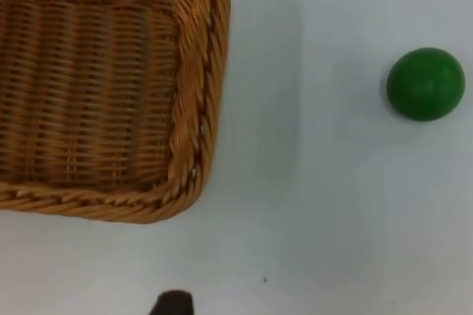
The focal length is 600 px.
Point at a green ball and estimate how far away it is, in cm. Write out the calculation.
Pixel: (426, 79)
Opposite edges: (400, 59), (450, 110)
Span in pixels = √((450 - 400)² + (110 - 59)²) = 71 px
True span ≈ 4.1 cm
Depth = focal length × true span / span in pixels = 600 × 4.1 / 71 = 34.6 cm
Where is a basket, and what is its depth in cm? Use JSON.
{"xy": [75, 30], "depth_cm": 39.2}
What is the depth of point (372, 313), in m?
0.341
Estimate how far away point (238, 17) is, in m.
0.407
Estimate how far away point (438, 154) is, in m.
0.369
